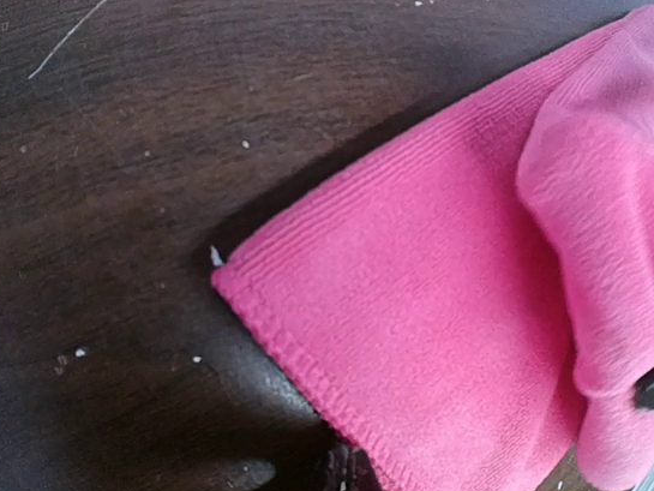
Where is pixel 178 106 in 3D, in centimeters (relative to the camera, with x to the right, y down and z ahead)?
(-3.0, -2.8, 7.5)

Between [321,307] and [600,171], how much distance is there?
7.6 centimetres

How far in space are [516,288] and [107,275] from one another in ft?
0.346

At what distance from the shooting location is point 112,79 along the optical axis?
6.8 centimetres

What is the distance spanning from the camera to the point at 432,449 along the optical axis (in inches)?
3.81

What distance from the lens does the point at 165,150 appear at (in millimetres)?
74

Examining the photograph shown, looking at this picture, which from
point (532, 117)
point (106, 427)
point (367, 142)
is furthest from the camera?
point (532, 117)

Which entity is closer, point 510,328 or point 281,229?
point 281,229

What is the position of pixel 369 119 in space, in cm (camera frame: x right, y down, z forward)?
(1.0, -3.0, 9.4)

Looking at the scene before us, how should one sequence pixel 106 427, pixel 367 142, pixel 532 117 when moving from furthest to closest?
pixel 532 117 > pixel 367 142 > pixel 106 427

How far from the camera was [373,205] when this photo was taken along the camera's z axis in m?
0.091

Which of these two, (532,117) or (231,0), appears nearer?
(231,0)

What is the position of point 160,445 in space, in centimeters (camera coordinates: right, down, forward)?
(-3.6, 4.3, 7.5)

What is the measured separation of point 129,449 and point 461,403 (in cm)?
8.5

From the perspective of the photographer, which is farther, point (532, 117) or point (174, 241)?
point (532, 117)

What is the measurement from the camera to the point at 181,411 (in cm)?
7.7

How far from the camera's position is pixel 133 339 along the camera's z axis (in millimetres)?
73

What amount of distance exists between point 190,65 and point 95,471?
0.089 meters

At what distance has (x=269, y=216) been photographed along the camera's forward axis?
0.277 ft

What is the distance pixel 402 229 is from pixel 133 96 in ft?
0.218

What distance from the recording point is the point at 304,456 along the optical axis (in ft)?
0.295

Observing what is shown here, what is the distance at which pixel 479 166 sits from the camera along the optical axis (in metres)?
0.105

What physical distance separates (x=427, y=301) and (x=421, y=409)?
28mm
